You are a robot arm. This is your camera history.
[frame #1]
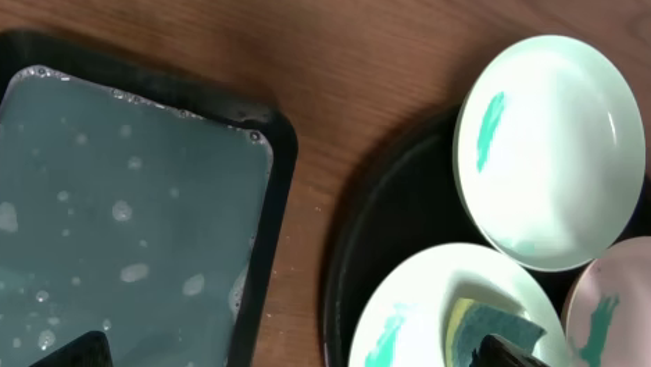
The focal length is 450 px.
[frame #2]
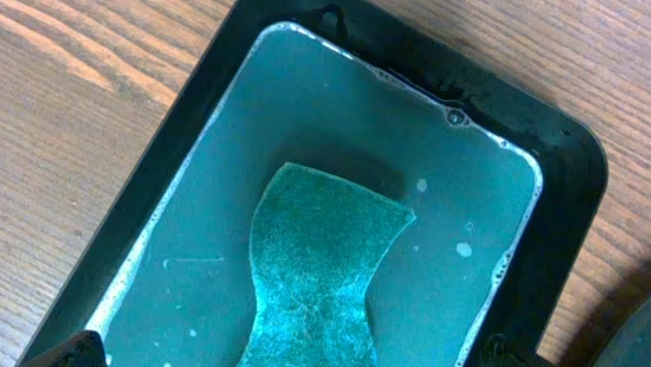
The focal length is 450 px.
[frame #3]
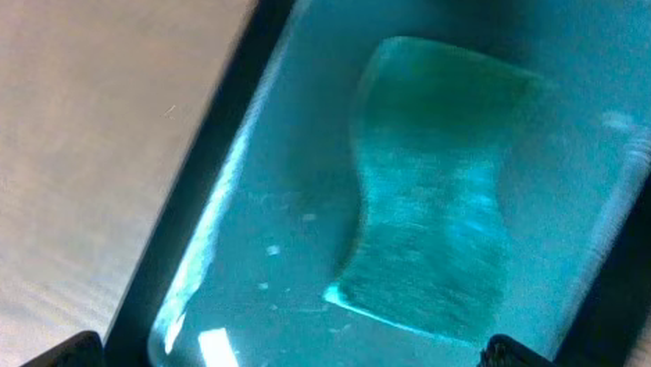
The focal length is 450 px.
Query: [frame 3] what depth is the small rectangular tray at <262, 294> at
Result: 211 millimetres
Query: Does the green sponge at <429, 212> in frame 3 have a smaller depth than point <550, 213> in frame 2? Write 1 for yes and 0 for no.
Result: 1
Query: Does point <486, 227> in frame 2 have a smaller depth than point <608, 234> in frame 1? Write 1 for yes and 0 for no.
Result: 1
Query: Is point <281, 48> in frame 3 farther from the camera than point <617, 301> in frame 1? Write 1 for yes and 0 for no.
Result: 0
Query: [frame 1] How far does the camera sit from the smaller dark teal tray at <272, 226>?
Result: 297 millimetres
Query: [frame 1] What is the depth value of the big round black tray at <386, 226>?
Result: 336 millimetres
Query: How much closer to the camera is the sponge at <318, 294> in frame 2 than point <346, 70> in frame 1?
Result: 160 millimetres
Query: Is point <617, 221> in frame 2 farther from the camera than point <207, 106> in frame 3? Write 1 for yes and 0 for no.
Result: 1
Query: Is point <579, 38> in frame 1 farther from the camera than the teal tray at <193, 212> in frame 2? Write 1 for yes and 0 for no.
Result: 1
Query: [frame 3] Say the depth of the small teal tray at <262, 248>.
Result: 211 millimetres
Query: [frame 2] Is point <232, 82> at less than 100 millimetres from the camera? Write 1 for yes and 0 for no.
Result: 0
